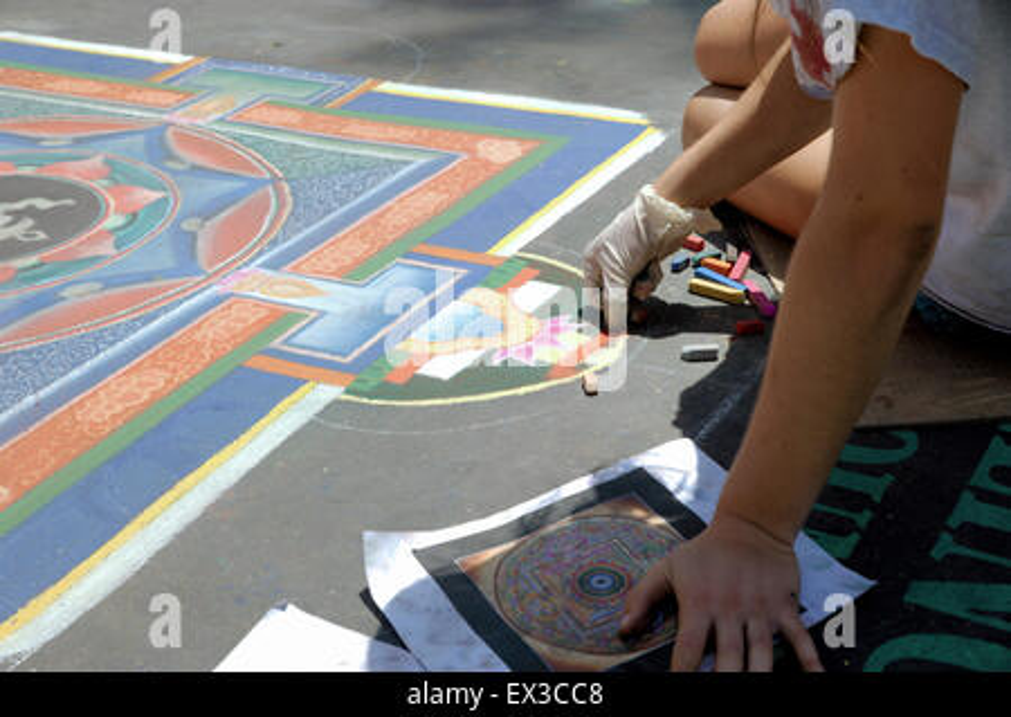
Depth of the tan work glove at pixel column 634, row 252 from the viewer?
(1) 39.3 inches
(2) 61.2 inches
(2)

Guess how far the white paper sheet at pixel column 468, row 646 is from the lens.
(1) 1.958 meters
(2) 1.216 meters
(2)

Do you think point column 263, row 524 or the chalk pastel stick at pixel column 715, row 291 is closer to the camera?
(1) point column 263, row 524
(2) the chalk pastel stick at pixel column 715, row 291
(1)

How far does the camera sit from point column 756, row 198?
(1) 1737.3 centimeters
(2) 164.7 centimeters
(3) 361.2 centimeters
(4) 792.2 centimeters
(2)

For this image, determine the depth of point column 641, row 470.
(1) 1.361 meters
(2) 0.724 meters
(1)

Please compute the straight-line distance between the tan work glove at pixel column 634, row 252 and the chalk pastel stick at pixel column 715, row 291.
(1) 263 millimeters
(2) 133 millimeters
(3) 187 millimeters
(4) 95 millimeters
(4)

